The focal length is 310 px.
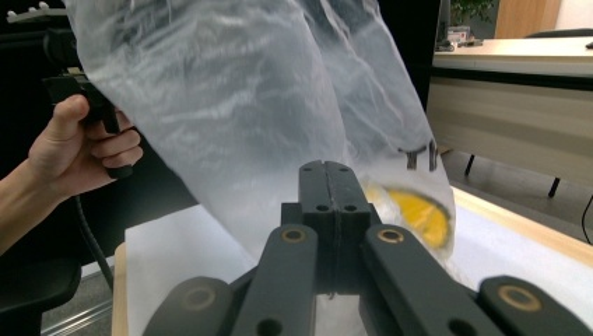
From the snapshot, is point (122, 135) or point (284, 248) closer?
point (284, 248)

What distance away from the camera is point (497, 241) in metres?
0.42

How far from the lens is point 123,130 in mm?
296

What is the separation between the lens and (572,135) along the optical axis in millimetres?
1254

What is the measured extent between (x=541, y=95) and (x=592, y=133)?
232 mm

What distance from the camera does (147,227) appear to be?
0.56 metres

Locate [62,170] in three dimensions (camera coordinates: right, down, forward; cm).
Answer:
(-23.1, 0.2, 29.8)

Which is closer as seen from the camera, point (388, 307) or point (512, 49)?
point (388, 307)

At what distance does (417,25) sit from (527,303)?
141.4 cm

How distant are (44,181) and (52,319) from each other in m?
1.49

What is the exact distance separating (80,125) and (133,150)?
51 millimetres

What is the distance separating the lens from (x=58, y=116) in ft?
0.85

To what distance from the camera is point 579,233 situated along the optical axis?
1.32m

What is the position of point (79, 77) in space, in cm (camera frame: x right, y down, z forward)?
(-18.7, -7.8, 26.0)

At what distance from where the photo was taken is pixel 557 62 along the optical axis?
118.9 cm

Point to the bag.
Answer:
(231,91)

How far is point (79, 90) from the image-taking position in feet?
0.84
